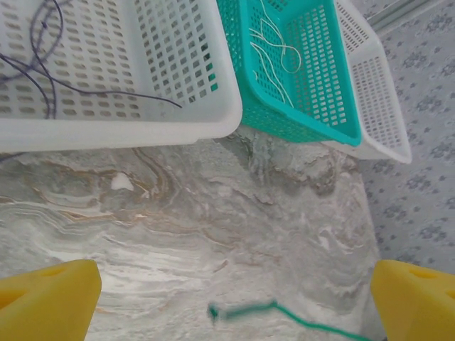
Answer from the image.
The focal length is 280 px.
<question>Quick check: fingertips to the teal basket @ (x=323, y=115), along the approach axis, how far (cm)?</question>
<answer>40.8 centimetres</answer>
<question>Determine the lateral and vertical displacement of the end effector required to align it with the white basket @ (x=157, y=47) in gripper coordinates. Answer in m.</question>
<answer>left: 0.082 metres, then up: 0.063 metres</answer>
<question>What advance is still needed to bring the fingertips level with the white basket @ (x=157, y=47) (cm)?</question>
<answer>25.2 centimetres</answer>
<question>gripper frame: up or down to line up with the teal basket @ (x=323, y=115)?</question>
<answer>down</answer>
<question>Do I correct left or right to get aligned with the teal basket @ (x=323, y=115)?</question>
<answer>right</answer>
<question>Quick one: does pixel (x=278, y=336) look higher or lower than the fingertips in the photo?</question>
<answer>lower</answer>
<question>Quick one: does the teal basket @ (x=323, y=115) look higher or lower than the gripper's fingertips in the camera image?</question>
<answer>higher</answer>
